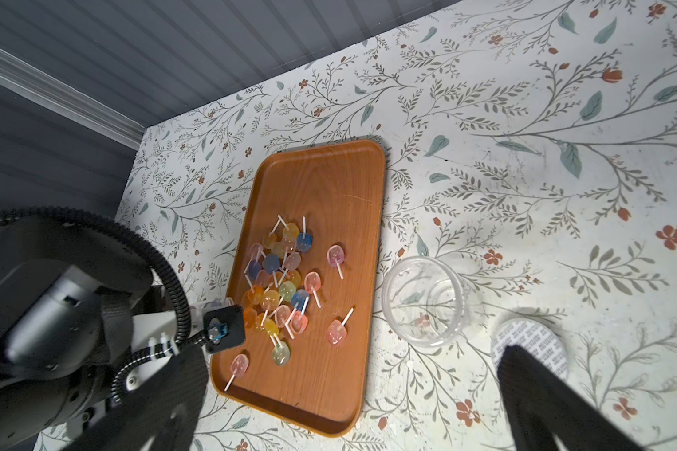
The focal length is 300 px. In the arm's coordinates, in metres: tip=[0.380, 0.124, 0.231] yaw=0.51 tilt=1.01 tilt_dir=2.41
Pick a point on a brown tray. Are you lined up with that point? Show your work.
Brown tray: pixel (333, 177)
Going straight down, the gripper lands at: (466, 359)
Offset right in the picture ≈ -0.140 m
Offset up in the picture ≈ 0.200 m
Picture right, in the arm's axes = (cos(yaw), sin(yaw)) = (cos(0.51), sin(0.51)) = (0.873, 0.488)
Picture up, in the arm's axes = (-sin(yaw), cos(yaw)) = (-0.488, 0.873)
Move = offset right · picture right + offset up · picture up = -0.140 · (0.873, 0.488) + 0.200 · (-0.488, 0.873) = (-0.220, 0.106) m
Target = tip + move = (0.380, 0.124) + (-0.220, 0.106) = (0.160, 0.230) m
Distance to move = √((-0.220)² + 0.106²) = 0.244 m
Lined up (within 0.02 m)? 0.244 ≥ 0.02, so no
